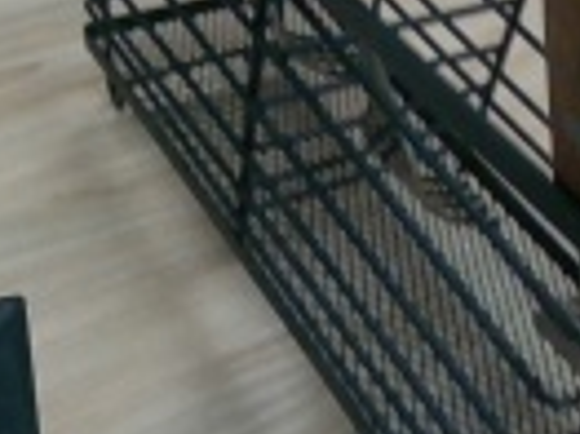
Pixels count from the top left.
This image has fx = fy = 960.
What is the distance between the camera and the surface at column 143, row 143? 313mm
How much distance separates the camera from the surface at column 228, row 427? 245mm
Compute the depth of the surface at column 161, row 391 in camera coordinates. 250mm
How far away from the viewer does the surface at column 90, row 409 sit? 245mm
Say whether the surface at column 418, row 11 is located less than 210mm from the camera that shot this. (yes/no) no
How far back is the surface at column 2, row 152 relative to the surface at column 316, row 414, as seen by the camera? 55mm
